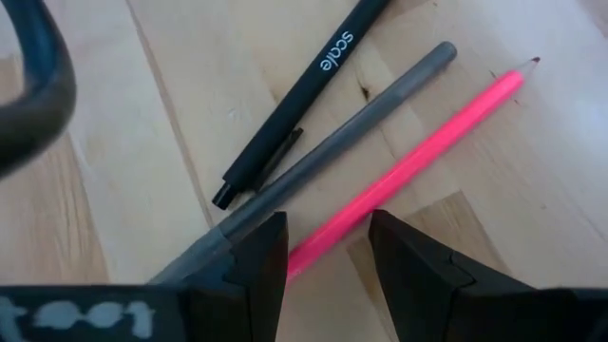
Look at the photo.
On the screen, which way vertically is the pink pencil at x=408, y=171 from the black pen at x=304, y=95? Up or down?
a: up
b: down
b
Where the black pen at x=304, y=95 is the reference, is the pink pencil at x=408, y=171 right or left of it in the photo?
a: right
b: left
a
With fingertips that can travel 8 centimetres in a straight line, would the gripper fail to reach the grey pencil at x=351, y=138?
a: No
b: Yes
a
